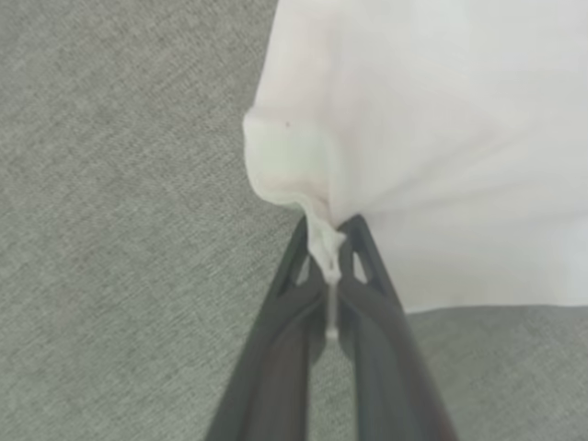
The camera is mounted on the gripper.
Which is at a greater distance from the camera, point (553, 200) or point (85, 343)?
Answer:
Point (85, 343).
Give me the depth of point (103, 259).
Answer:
Approximately 15.1 centimeters.
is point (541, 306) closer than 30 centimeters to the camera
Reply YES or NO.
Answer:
YES.
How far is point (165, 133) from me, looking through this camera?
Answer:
Approximately 14.3 centimeters.
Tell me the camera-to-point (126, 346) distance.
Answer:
Approximately 15.2 centimeters.
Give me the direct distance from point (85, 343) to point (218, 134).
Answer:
Approximately 8.1 centimeters.
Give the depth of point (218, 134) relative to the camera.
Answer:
Approximately 14.0 centimeters.
